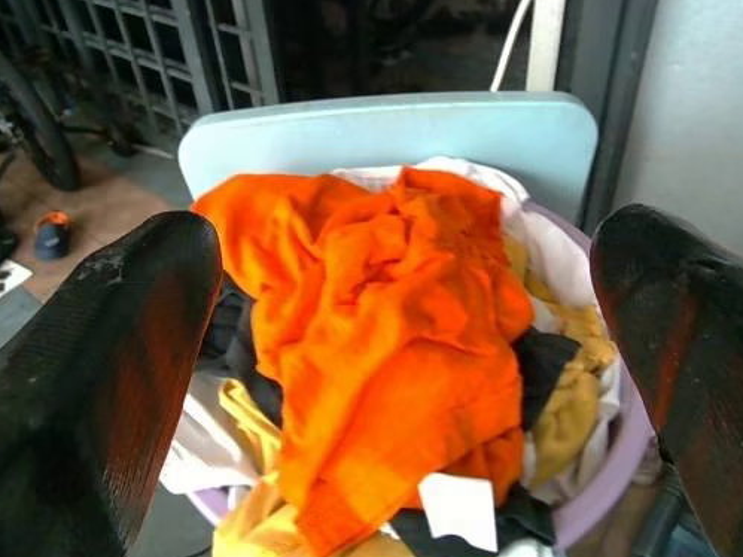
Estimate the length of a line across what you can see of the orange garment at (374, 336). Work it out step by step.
Physical size ≈ 16.4 cm
Opposite edges: (262, 372), (524, 290)
Size in the image = √((524 - 262)² + (372 - 290)²) = 275 px
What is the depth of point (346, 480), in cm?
28.4
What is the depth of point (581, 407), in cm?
36.9
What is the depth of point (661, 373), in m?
0.082
